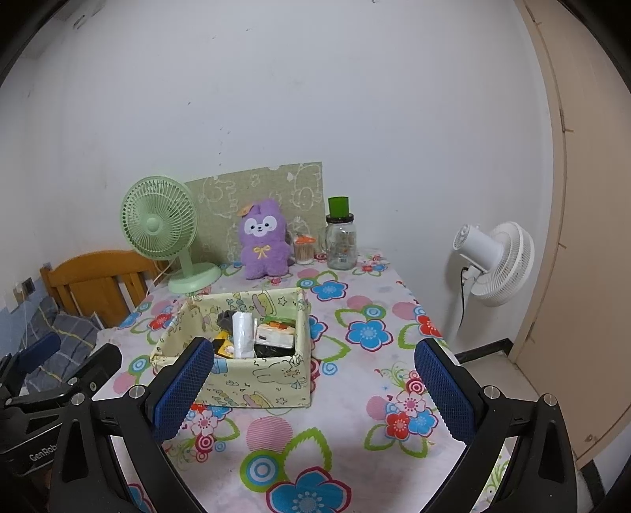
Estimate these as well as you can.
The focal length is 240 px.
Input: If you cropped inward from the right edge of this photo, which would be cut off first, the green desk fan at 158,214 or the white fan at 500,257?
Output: the white fan
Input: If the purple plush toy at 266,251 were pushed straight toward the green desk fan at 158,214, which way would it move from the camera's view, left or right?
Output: left
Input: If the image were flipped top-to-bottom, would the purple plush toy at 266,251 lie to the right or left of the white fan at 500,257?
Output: left
